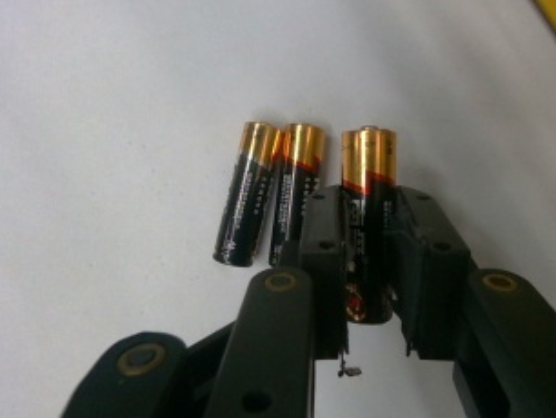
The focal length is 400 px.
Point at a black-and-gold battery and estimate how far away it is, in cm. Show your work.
Position in the image: (369, 140)
Edges: (368, 126), (368, 322)
Span in pixels = 322 - 126 = 196 px
Actual span ≈ 4.5 cm
Depth = focal length × actual span / span in pixels = 400 × 4.5 / 196 = 9.2 cm
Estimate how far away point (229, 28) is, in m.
0.147
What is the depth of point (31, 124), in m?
0.148
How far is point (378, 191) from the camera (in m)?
0.088
